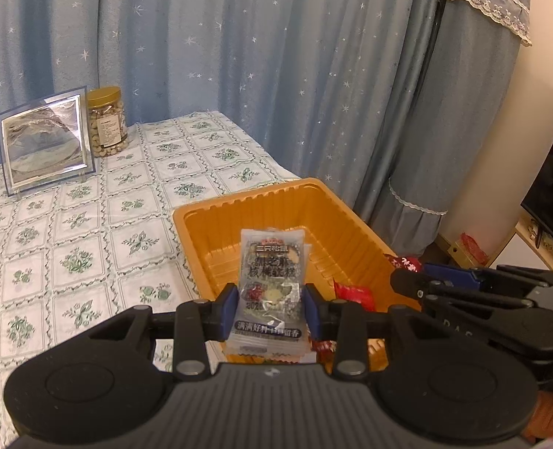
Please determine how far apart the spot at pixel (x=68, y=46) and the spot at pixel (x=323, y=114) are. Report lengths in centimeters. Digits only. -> 96.0
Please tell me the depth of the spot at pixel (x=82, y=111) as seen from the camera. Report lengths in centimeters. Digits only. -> 38.7
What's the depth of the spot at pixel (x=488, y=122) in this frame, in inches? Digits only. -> 33.9
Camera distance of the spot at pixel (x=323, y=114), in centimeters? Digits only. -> 106.8
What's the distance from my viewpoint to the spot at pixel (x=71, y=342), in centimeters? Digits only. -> 5.8
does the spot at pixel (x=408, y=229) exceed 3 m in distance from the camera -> No.
